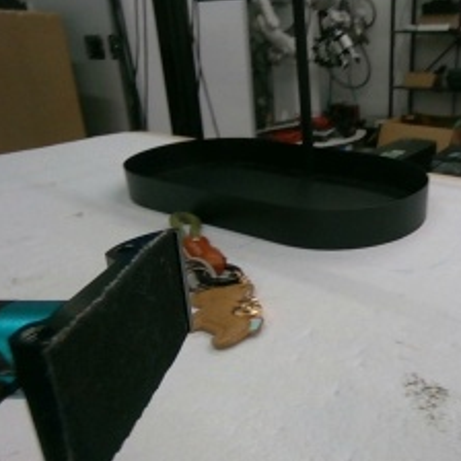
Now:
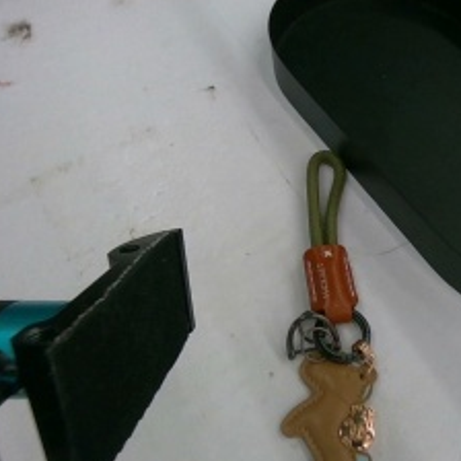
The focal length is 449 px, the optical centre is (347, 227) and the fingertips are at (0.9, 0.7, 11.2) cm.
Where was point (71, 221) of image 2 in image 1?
out of view
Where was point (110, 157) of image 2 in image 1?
out of view
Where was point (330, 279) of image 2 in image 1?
[202, 248]
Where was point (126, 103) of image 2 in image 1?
out of view
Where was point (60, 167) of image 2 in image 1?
out of view
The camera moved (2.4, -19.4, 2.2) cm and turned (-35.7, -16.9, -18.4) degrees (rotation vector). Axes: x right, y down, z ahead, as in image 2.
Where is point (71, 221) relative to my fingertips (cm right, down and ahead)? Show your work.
In image 1: out of view, so can't triangulate
Depth by eye ≈ 24.3 cm
Right of the camera ≈ -15.1 cm
Down from the camera ≈ -0.4 cm
Offset = (right, down, depth) − fingertips = (-15.1, -0.4, 24.3) − (0.9, 0.7, 11.2) = (-16.0, -1.1, 13.1) cm
Between the fingers? no
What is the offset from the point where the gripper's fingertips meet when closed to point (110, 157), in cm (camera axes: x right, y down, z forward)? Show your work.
In image 1: out of view, so can't triangulate
Depth by eye ≈ 26.6 cm
Right of the camera ≈ -14.2 cm
Down from the camera ≈ -4.2 cm
Offset = (right, down, depth) − fingertips = (-14.2, -4.2, 26.6) − (0.9, 0.7, 11.2) = (-15.1, -4.9, 15.4) cm
Between the fingers? no
